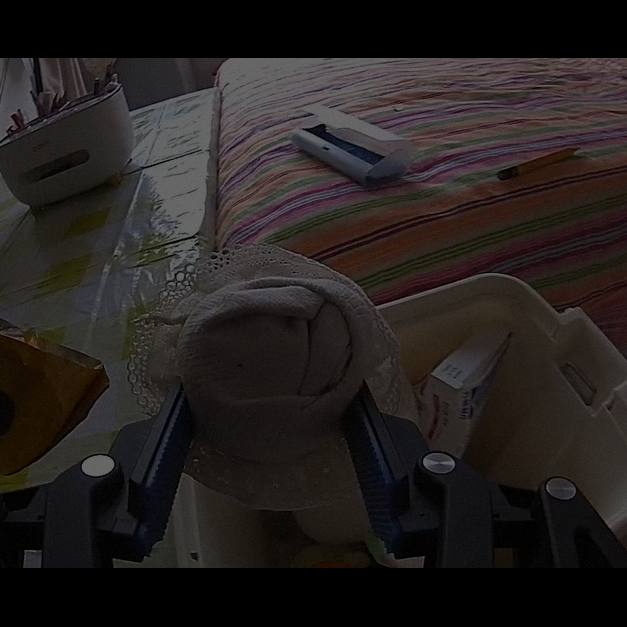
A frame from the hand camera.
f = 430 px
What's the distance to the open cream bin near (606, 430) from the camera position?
Approx. 174 mm.
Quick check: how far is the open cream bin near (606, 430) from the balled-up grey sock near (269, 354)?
Approx. 186 mm.
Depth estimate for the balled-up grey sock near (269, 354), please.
Approx. 97 mm.
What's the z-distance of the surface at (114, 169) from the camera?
Approx. 494 mm.
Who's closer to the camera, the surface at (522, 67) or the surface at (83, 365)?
The surface at (83, 365).
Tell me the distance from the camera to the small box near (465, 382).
Approx. 206 mm.
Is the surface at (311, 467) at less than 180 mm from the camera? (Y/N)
Y.
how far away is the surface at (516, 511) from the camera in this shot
Approx. 71 mm.
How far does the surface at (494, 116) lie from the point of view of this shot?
Approx. 452 mm.
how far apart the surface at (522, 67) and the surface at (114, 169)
Approx. 769 mm.
